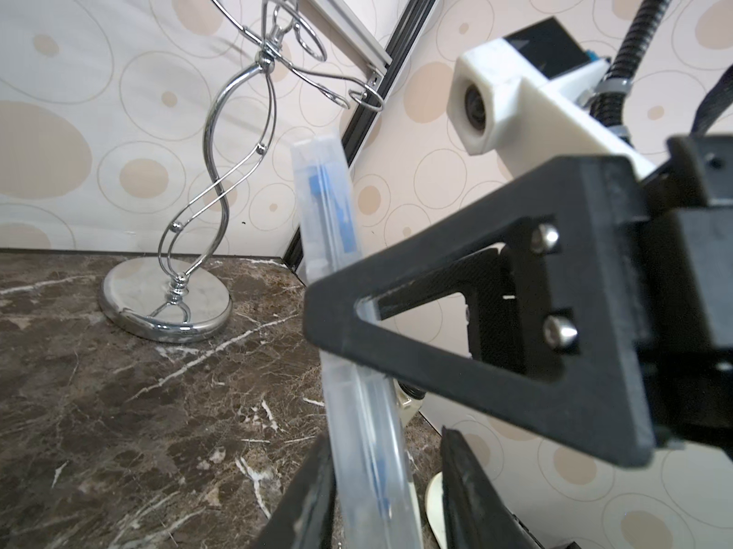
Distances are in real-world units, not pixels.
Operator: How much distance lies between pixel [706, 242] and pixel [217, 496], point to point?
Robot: 13.9 inches
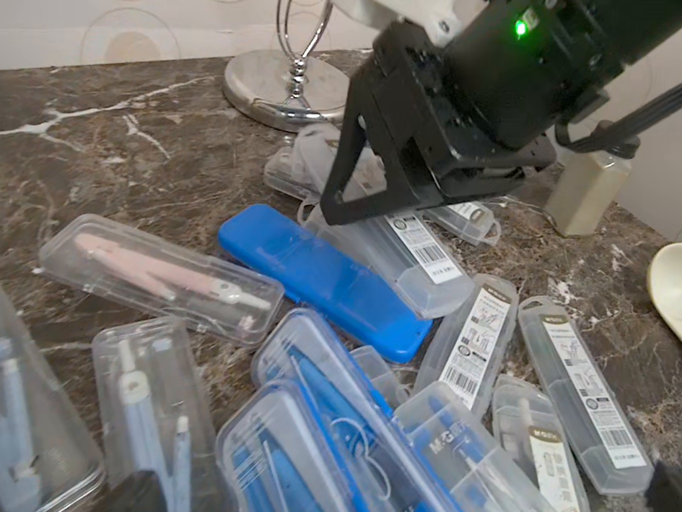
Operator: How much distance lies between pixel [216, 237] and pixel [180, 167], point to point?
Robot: 3.3 inches
